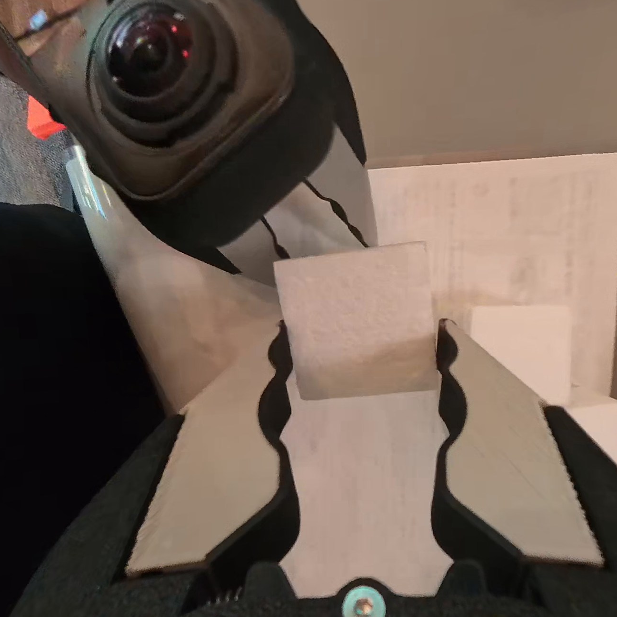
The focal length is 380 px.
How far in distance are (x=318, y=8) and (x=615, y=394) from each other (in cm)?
29.6

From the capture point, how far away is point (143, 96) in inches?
2.91

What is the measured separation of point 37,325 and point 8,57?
0.400 ft

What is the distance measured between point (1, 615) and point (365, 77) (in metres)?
0.32

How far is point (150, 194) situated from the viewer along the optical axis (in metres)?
0.08

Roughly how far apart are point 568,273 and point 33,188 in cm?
153.9

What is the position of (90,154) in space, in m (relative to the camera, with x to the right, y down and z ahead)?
(-0.038, -0.027, 0.083)

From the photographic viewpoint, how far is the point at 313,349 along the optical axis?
0.13 meters

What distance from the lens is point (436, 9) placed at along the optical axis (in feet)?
0.80

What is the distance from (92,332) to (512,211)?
0.26 meters

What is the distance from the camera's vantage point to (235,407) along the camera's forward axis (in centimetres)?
9.4

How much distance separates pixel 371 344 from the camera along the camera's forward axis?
0.13 m

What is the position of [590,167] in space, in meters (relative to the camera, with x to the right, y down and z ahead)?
(0.163, -0.079, 0.211)

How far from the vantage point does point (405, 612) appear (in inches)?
1.73

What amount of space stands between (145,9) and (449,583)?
10.5 cm

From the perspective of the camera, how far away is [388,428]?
0.23 m

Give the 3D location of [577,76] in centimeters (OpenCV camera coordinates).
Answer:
(15.5, -12.9, 21.7)

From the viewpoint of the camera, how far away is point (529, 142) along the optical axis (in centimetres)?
22.3
